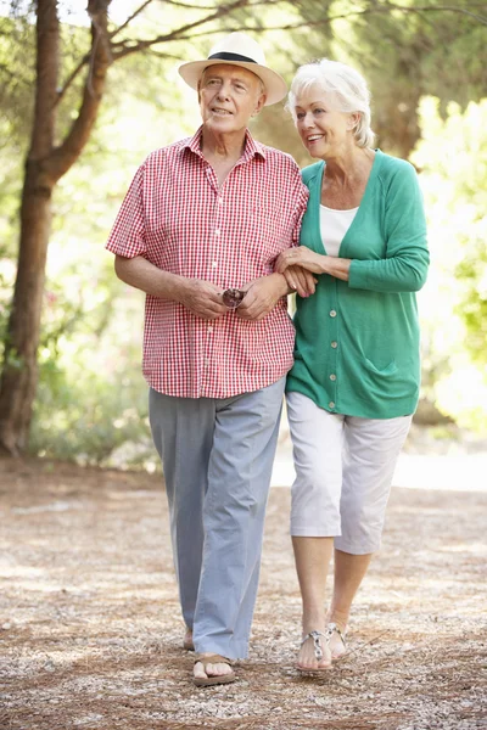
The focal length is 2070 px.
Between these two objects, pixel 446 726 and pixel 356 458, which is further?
pixel 356 458

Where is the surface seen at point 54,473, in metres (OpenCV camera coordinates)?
(-1.52, 0.87, 16.53)

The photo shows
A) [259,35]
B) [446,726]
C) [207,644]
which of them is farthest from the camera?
[259,35]

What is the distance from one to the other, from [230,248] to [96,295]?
834 inches

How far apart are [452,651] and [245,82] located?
6.31 feet

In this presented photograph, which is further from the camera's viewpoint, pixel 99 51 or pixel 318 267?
pixel 99 51

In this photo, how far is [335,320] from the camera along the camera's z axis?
6423 mm

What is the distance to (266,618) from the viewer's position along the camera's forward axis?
783cm

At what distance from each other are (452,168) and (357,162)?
32.3ft

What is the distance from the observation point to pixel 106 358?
27907 millimetres

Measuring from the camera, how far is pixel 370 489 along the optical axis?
6.51m

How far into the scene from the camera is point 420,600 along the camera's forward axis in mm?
8439

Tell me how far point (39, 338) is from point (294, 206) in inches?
425

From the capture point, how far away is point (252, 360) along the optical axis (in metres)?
6.31

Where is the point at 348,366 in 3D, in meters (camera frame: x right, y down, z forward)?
(0.32, 0.01, 6.37)

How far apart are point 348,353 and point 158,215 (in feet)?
2.40

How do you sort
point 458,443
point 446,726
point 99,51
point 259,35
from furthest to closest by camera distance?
1. point 458,443
2. point 259,35
3. point 99,51
4. point 446,726

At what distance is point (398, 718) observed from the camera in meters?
5.26

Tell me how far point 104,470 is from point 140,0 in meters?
4.65

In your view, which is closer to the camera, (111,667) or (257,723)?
(257,723)

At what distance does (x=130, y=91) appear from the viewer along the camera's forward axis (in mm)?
18195

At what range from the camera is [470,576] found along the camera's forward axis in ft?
31.3

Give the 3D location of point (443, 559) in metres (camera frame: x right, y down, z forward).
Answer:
(1.03, 1.00, 10.59)
